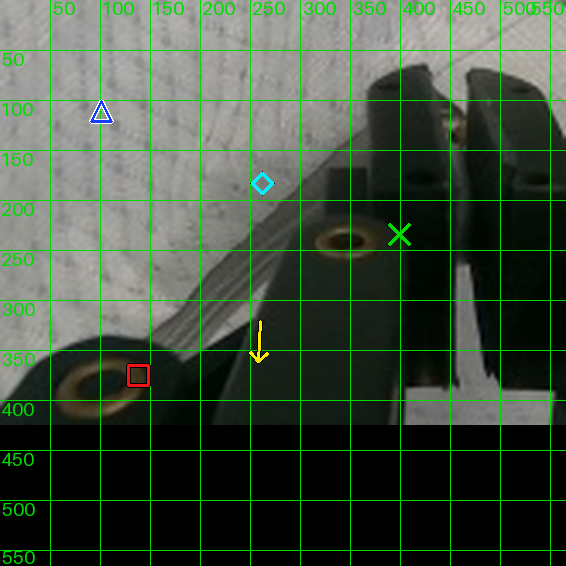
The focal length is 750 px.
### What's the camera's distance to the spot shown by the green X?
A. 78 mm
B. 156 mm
A

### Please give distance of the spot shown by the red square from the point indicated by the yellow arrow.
10 mm.

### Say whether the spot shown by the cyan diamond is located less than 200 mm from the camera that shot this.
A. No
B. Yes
B

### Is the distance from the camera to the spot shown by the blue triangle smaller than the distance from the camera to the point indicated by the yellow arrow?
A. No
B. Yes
A

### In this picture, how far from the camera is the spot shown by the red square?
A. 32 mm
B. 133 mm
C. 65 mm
C

